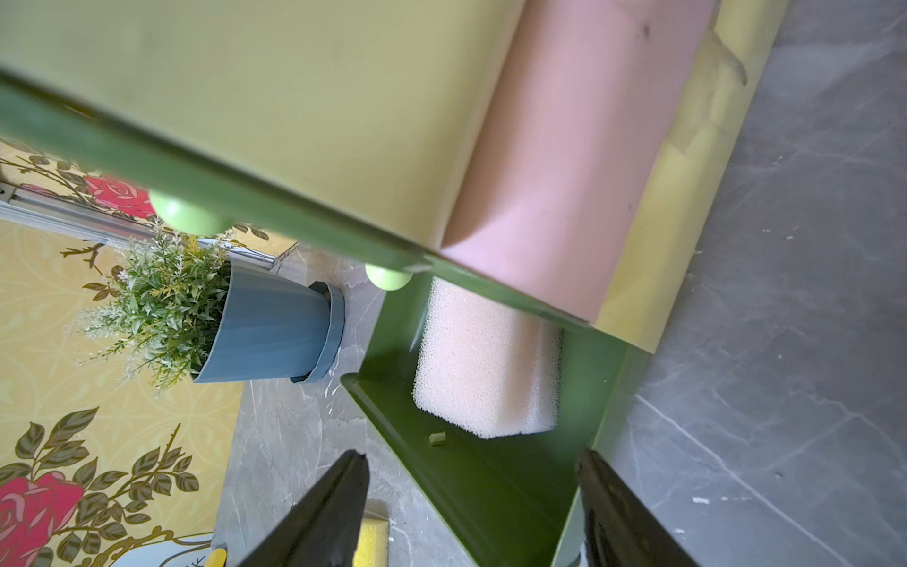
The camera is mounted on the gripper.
Input: Compute the distance along the gripper's forward axis from the finger tips to the potted plant near (x=203, y=317). Reply in plain English.
Output: The approach depth from the fingertips to the potted plant near (x=203, y=317) is about 22.7cm.
Input: How far are the gripper fingertips from the pale sponge near (x=489, y=355)? Reply in plain English.
Output: Measured at the fingertips, my distance to the pale sponge near (x=489, y=355) is 6.9cm.
Input: Is the potted plant near (x=203, y=317) left or right of the robot hand? Reply in plain English.
Output: The lateral correction needed for the potted plant near (x=203, y=317) is to the left.
